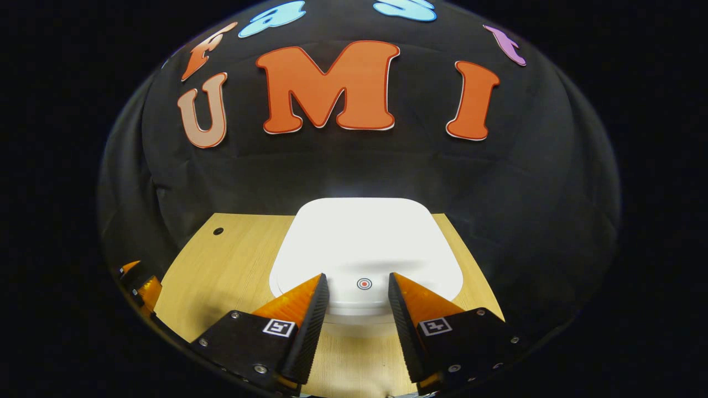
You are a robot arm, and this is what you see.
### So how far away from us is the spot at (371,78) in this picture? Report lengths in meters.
0.301 meters.

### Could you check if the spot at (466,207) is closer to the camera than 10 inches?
No.

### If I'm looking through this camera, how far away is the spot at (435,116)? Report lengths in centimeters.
36.9 centimeters.

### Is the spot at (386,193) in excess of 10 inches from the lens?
Yes.

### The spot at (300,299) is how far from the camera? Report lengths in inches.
4.0 inches.

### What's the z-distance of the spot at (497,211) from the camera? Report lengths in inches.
20.9 inches.

